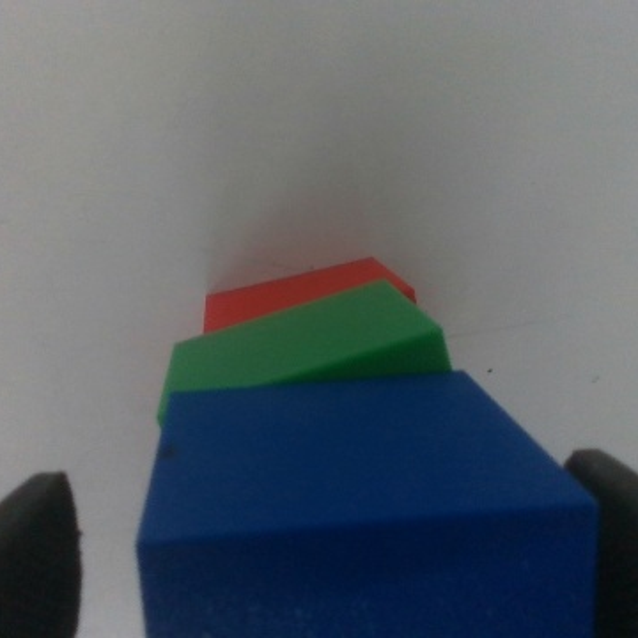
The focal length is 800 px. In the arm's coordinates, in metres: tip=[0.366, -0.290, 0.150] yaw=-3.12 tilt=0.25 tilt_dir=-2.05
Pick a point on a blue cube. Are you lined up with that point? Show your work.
Blue cube: pixel (353, 497)
Going straight down, the gripper lands at: (335, 515)
Offset right in the image ~ 0.000 m
Offset up in the image ~ 0.007 m
Image right, in the arm's axes = (cos(yaw), sin(yaw)) = (cos(-3.12), sin(-3.12)) = (-1.000, -0.022)
Image up, in the arm's axes = (-sin(yaw), cos(yaw)) = (0.022, -1.000)
Move = offset right * image right + offset up * image up = 0.000 * (-1.000, -0.022) + 0.007 * (0.022, -1.000) = (0.000, -0.007) m
Goal = tip + move = (0.366, -0.290) + (0.000, -0.007) = (0.366, -0.297) m
Distance to move = sqrt(0.000**2 + (-0.007)**2) = 0.007 m
Lined up (within 0.02 m)? 0.007 < 0.02, so yes
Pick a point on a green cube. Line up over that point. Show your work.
Green cube: pixel (293, 355)
Going straight down, the gripper lands at: (335, 515)
Offset right in the image ~ -0.002 m
Offset up in the image ~ 0.015 m
Image right, in the arm's axes = (cos(yaw), sin(yaw)) = (cos(-3.12), sin(-3.12)) = (-1.000, -0.022)
Image up, in the arm's axes = (-sin(yaw), cos(yaw)) = (0.022, -1.000)
Move = offset right * image right + offset up * image up = -0.002 * (-1.000, -0.022) + 0.015 * (0.022, -1.000) = (0.002, -0.015) m
Goal = tip + move = (0.366, -0.290) + (0.002, -0.015) = (0.368, -0.305) m
Distance to move = sqrt(0.002**2 + (-0.015)**2) = 0.015 m
Lined up to begin with (within 0.02 m)? 0.015 < 0.02, so yes
